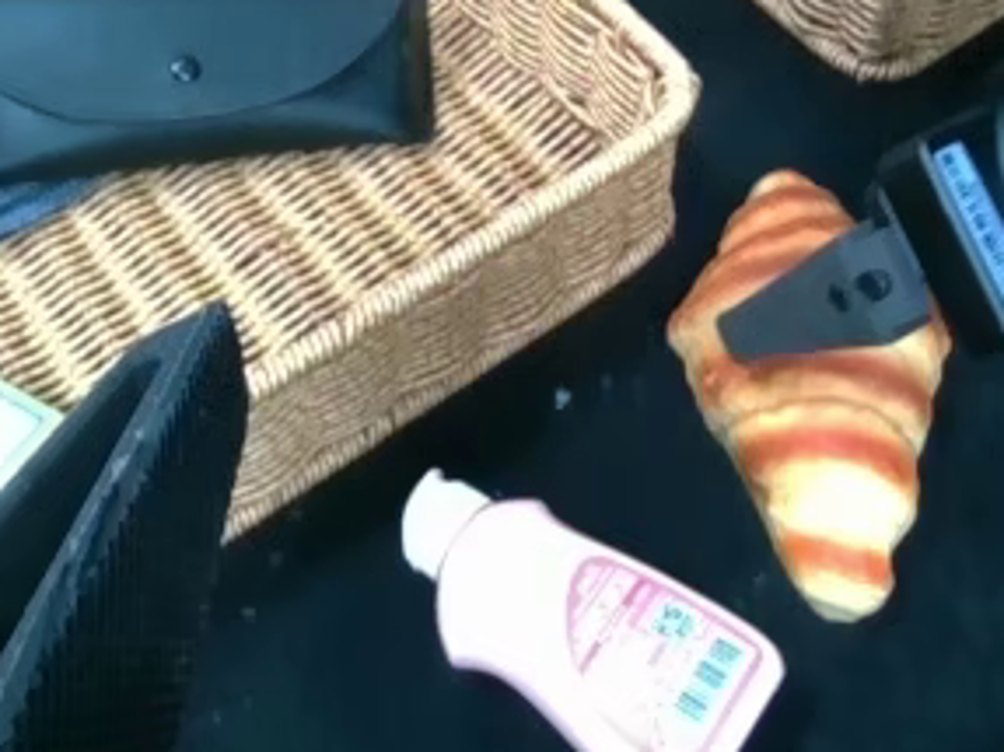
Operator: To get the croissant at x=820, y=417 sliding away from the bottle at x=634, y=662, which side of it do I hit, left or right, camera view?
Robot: Left
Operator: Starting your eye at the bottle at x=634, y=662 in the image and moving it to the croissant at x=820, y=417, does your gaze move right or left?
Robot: Right
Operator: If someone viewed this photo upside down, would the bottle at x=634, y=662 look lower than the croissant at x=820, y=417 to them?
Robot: No
